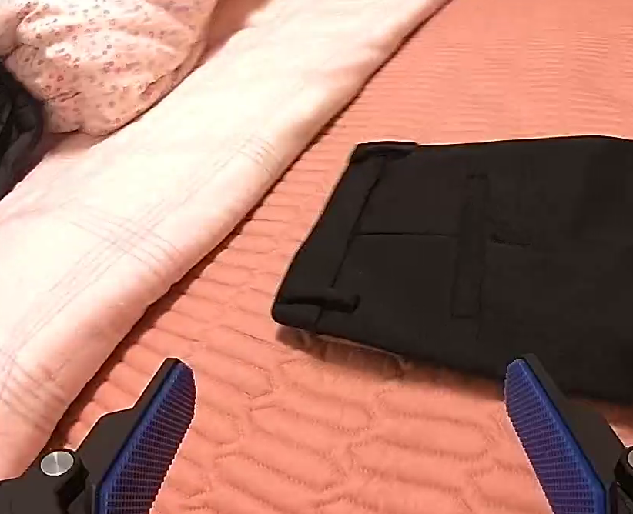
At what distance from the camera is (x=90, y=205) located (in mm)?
399

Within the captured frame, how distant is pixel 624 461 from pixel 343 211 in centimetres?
28.7

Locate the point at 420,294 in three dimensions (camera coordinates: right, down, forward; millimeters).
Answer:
(59, 21, 267)

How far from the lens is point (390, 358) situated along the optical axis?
0.264 m

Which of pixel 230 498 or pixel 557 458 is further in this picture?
pixel 230 498

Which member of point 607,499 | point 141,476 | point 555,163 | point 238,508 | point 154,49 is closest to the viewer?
point 607,499

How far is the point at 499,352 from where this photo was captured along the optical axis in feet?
0.733

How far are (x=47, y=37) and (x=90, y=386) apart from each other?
48.9 centimetres

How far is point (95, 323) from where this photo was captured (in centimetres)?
30.1

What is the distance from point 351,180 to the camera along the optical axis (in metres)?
0.373

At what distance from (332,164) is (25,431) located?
13.44 inches

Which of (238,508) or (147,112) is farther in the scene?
(147,112)

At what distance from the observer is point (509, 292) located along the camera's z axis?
24.8cm

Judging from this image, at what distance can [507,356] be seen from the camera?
22.0cm

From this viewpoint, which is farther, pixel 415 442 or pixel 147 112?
pixel 147 112

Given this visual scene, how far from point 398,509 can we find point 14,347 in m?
0.264

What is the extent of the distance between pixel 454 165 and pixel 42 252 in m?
0.337

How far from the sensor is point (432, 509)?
0.193m

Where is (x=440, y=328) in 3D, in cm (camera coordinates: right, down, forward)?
(6.6, 3.8, 24.6)

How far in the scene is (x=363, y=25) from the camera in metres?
0.645

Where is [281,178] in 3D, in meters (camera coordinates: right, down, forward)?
(-0.034, -0.074, 0.447)

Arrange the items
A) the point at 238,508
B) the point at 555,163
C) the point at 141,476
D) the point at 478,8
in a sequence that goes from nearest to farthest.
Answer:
the point at 141,476, the point at 238,508, the point at 555,163, the point at 478,8

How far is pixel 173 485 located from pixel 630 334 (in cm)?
25.8
